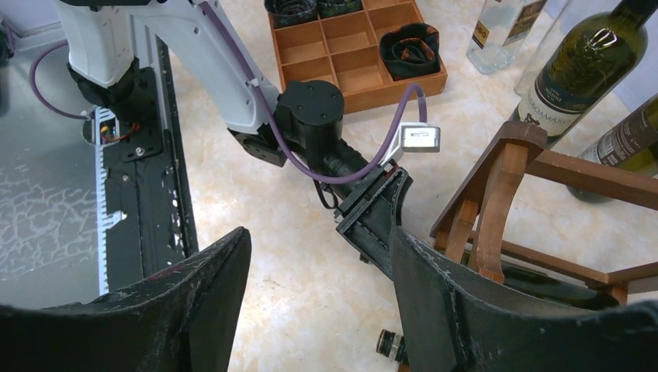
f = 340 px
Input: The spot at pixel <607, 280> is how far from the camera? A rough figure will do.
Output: Around 39 centimeters
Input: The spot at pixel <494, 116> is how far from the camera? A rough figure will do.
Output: Around 54 centimeters
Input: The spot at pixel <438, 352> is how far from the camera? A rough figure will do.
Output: Around 9 centimeters
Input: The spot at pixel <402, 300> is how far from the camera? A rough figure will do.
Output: Around 13 centimeters
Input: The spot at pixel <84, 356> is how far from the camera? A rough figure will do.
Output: Around 5 centimeters
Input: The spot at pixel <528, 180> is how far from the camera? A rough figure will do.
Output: Around 49 centimeters
